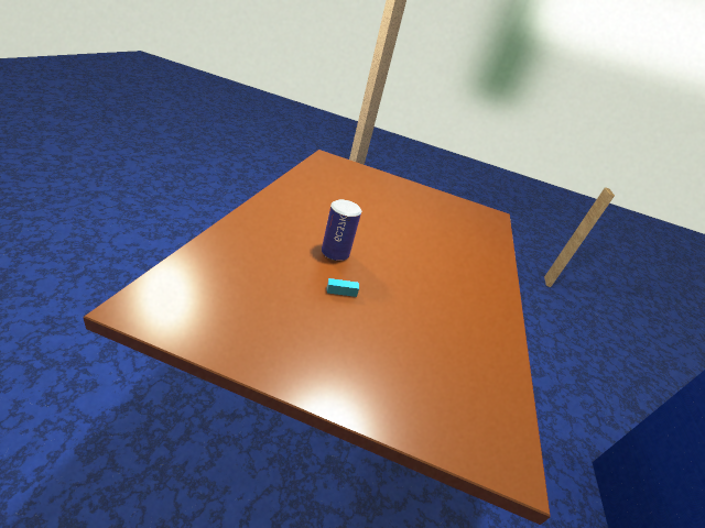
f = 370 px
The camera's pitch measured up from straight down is 55°.
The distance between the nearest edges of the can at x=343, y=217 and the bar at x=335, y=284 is 9cm.
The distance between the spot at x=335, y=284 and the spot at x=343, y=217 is 14cm.
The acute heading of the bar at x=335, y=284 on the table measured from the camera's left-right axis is 4°.
